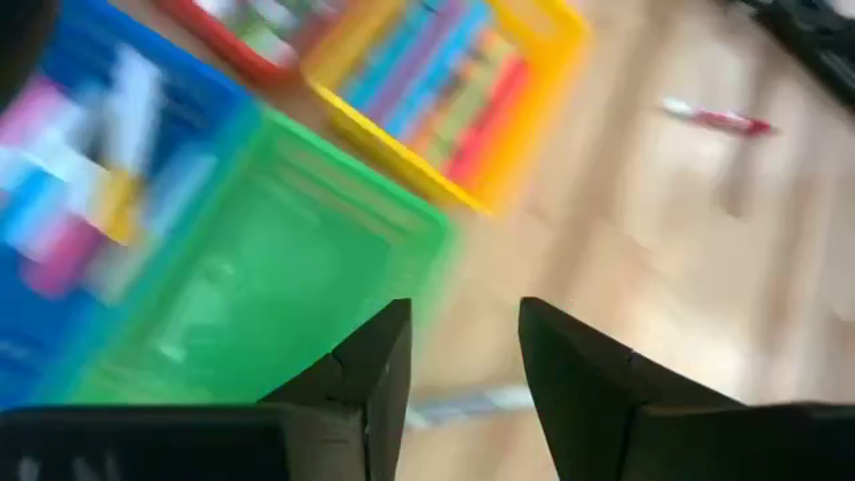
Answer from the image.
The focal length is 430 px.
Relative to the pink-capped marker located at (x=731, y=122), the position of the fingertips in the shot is lower.
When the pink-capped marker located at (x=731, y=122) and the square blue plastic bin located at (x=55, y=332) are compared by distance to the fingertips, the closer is the square blue plastic bin.
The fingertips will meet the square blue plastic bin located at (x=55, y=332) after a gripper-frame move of 6.8 inches to the left, 1.7 inches down and 2.5 inches forward.
